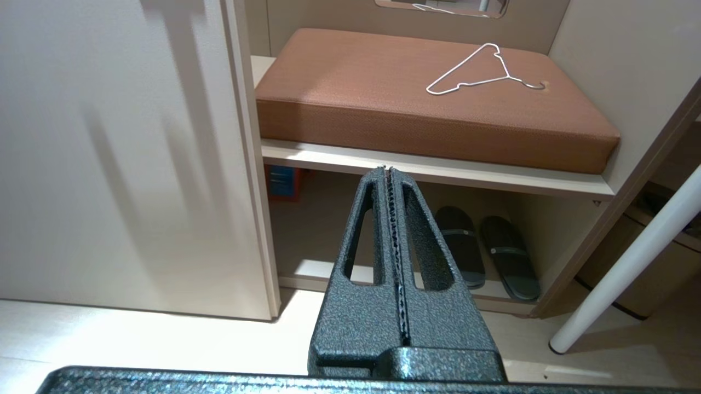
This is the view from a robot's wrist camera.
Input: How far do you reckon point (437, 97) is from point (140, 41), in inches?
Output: 19.5in
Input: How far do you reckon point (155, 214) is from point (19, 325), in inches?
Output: 21.8in
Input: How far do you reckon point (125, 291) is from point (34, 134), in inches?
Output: 16.5in
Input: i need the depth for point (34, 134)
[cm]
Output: 55.2cm
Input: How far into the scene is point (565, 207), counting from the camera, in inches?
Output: 31.2in
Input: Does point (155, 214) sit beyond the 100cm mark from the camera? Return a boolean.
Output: false
